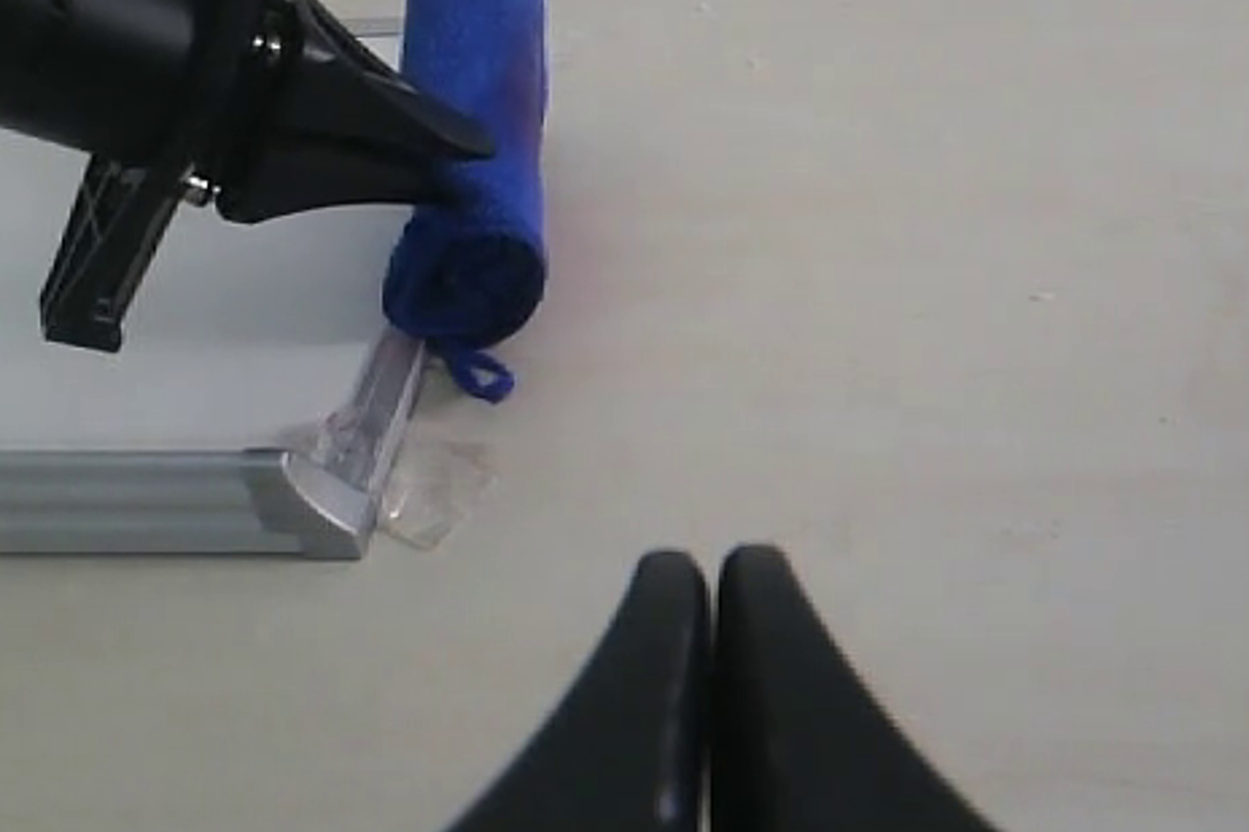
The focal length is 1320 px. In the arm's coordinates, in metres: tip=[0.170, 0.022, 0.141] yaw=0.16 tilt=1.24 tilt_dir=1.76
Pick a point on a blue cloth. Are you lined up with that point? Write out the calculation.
Blue cloth: at (477, 22)
Spot straight below the gripper: below the image
Error right in the image ≈ -0.086 m
Error up in the image ≈ 0.325 m
Image right, in the arm's axes = (cos(yaw), sin(yaw)) = (cos(0.16), sin(0.16)) = (0.987, 0.159)
Image up, in the arm's axes = (-sin(yaw), cos(yaw)) = (-0.159, 0.987)
Move = error right × image right + error up × image up = -0.086 × (0.987, 0.159) + 0.325 × (-0.159, 0.987) = (-0.137, 0.307) m
Goal = tip + move = (0.170, 0.022) + (-0.137, 0.307) = (0.033, 0.329) m
Distance to move = √((-0.137)² + 0.307²) = 0.336 m
Lined up (within 0.02 m)? 0.336 ≥ 0.02, so no
